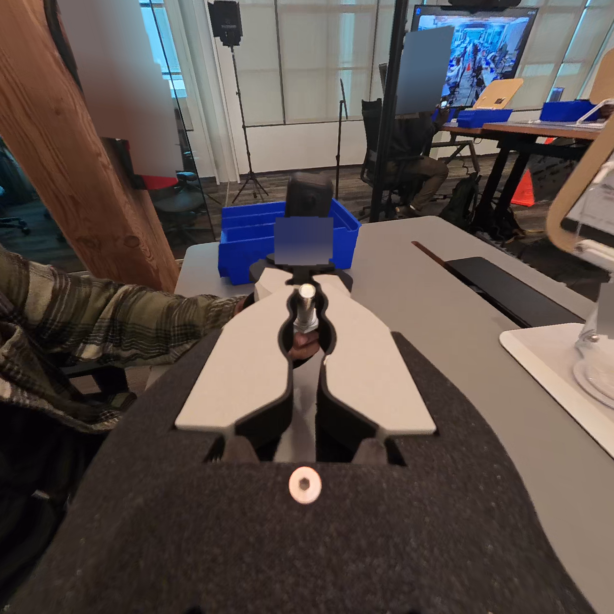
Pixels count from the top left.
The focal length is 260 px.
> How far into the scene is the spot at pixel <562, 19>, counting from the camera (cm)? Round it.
It's about 429 centimeters away.
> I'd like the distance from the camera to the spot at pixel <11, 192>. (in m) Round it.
It's roughly 3.13 meters from the lens.
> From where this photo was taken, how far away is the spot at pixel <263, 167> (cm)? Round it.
About 466 centimeters.
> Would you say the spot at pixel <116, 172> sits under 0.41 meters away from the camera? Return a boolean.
false
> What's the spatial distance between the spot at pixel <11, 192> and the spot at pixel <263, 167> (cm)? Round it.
About 340 centimeters.
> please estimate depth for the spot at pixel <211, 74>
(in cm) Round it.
About 371 centimeters from the camera.
